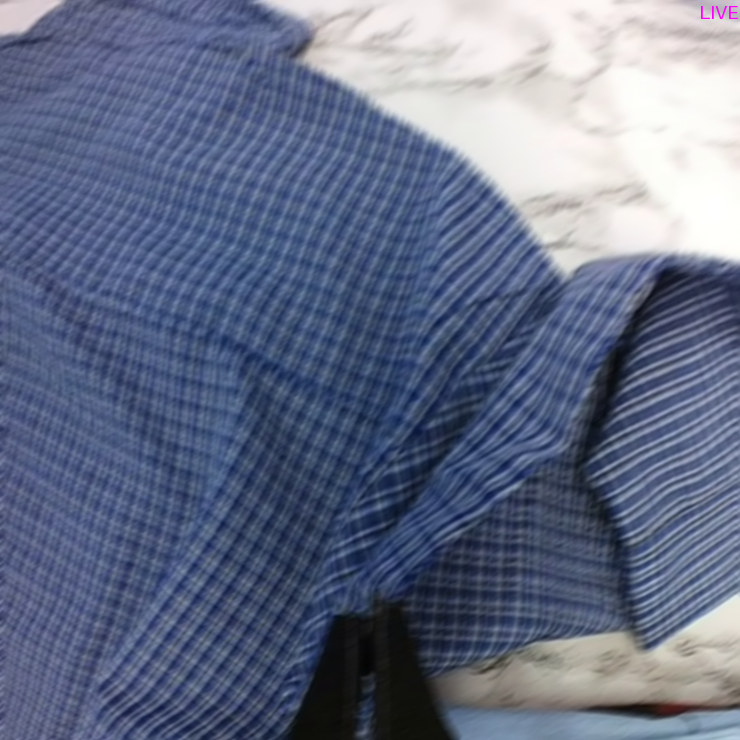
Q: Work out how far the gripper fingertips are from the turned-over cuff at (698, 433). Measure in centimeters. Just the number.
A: 15.6
